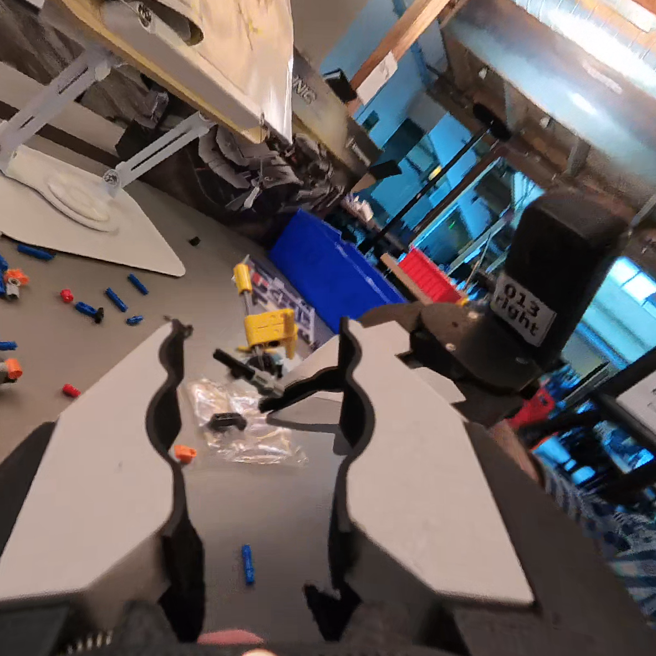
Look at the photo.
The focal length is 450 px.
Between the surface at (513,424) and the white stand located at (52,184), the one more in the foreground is the white stand located at (52,184).
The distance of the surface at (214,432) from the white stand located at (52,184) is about 28.7 centimetres.
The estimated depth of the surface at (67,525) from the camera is 6.2 centimetres.
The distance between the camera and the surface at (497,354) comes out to 26.8 centimetres.
